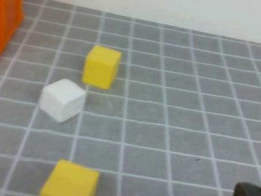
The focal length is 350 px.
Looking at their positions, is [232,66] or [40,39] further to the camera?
[232,66]

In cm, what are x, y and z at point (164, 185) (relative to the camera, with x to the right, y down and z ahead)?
(3.2, 8.3, 33.6)

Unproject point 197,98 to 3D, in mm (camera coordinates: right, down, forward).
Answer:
(86, 1, 461)

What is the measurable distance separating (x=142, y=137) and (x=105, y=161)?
57 mm

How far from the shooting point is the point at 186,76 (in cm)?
49.7

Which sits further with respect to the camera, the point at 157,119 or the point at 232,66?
the point at 232,66

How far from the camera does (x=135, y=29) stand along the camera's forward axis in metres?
0.578

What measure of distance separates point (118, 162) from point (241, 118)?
18.2 cm

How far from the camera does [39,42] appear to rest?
0.490 m

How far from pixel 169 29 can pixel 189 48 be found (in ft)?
0.193

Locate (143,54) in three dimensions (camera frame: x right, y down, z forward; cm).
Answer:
(1.9, -6.4, 52.3)

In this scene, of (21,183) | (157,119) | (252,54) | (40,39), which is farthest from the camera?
(252,54)

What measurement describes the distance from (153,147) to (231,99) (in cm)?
15.7

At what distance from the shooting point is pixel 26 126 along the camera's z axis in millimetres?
360

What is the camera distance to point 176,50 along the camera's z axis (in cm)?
55.2

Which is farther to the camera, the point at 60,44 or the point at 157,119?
the point at 60,44

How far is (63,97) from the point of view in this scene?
36.3cm

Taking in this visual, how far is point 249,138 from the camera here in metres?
0.418

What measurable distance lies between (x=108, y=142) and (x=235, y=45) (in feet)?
1.094

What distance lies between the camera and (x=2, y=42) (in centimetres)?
43.4

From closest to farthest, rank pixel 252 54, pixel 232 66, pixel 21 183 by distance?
1. pixel 21 183
2. pixel 232 66
3. pixel 252 54

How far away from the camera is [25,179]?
0.308m

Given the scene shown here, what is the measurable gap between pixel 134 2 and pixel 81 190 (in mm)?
409
